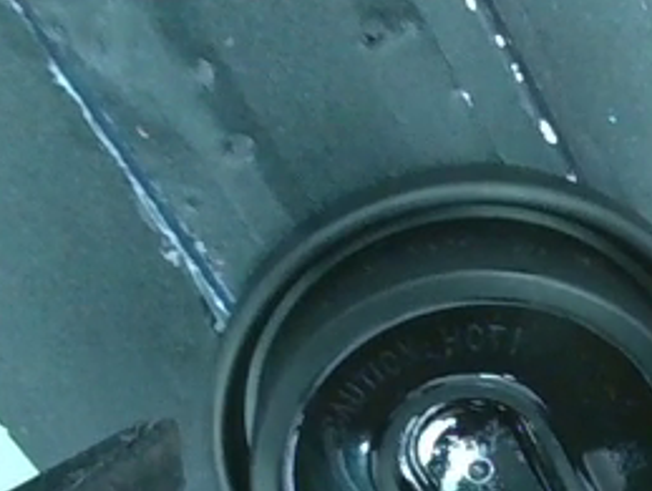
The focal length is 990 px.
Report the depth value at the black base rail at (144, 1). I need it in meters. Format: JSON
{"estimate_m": 0.154}
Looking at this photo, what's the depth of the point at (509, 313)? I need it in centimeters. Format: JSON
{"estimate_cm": 13.7}
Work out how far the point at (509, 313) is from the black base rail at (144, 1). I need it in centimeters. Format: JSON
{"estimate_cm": 7.1}
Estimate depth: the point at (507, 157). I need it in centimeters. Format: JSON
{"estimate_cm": 15.3}
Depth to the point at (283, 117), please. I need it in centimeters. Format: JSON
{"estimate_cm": 15.7}
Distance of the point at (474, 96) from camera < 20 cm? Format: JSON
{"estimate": true}
